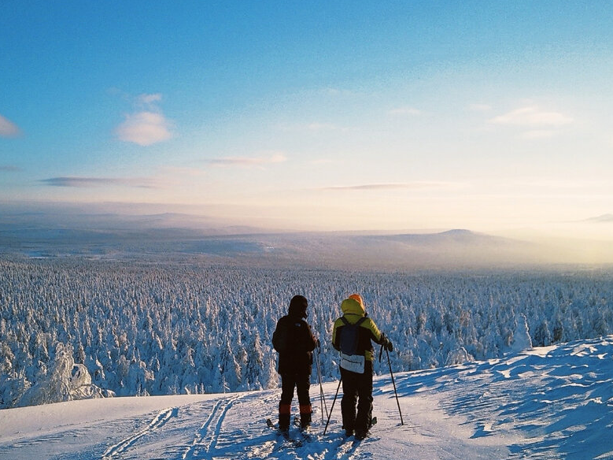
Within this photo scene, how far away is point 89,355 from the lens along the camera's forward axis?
4653cm

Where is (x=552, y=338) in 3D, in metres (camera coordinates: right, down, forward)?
(28.49, 12.83, 52.93)

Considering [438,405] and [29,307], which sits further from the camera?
[29,307]

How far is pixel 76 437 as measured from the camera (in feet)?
23.3

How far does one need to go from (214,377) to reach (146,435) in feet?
130

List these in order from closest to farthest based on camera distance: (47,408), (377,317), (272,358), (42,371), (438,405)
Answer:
(438,405) → (47,408) → (42,371) → (272,358) → (377,317)

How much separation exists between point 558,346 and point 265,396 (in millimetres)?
7065

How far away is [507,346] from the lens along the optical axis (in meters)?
45.9

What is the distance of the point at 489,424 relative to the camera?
6.32 meters

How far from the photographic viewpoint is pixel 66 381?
22.0m

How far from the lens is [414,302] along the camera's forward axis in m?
76.4

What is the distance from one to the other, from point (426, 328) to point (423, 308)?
9186mm

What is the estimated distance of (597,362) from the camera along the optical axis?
8.08 m

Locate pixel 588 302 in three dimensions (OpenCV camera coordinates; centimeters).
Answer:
(4475, 1189, 7291)

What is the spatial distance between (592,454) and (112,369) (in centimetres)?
4723

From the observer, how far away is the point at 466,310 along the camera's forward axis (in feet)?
210

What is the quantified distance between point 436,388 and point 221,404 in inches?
181

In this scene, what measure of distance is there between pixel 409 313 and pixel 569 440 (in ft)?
197

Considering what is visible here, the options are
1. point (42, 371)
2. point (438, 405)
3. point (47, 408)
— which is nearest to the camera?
point (438, 405)

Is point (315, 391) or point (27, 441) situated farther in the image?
point (315, 391)

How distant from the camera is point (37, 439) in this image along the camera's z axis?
7104 millimetres

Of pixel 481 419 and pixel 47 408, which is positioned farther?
pixel 47 408

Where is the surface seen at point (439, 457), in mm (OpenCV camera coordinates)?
(1594, 2784, 5401)
